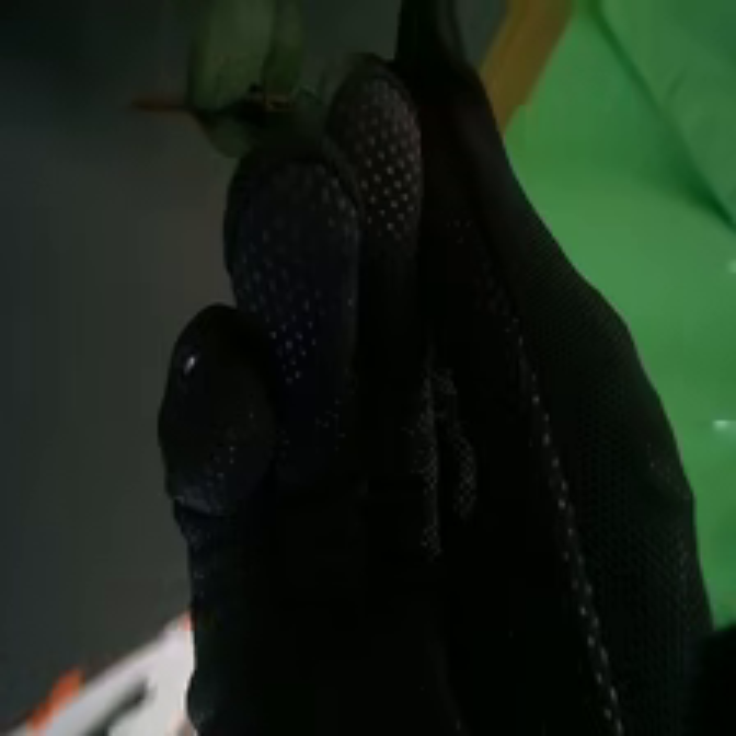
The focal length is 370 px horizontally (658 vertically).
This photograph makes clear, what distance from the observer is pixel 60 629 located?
0.20m

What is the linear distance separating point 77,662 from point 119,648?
3.1cm

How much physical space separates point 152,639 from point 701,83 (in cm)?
130.0

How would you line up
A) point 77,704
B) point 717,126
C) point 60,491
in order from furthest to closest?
point 717,126 > point 77,704 > point 60,491

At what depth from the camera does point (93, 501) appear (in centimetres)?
18.7

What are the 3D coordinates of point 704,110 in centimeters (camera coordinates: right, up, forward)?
(84.3, 36.4, 93.3)

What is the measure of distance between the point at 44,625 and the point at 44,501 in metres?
0.06

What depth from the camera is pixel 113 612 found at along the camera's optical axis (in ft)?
0.76

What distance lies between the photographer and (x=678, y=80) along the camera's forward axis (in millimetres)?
946

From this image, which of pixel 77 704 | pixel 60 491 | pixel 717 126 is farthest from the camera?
pixel 717 126

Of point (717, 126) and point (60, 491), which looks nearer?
point (60, 491)

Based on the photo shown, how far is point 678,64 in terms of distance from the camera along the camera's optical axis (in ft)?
3.10

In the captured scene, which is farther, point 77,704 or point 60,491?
point 77,704

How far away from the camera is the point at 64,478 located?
170 millimetres

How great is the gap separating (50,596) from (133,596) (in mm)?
55

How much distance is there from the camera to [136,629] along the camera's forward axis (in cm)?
25.7

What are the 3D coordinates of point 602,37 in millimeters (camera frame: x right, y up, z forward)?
(589, 470, 936)

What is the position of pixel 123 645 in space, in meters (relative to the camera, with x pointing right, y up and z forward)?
(-0.170, -0.108, 0.252)

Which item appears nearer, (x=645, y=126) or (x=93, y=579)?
(x=93, y=579)

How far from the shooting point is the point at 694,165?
3.090 ft

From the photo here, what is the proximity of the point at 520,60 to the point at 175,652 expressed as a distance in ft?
1.37

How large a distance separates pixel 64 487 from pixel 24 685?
84mm

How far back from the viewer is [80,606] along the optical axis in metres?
0.21
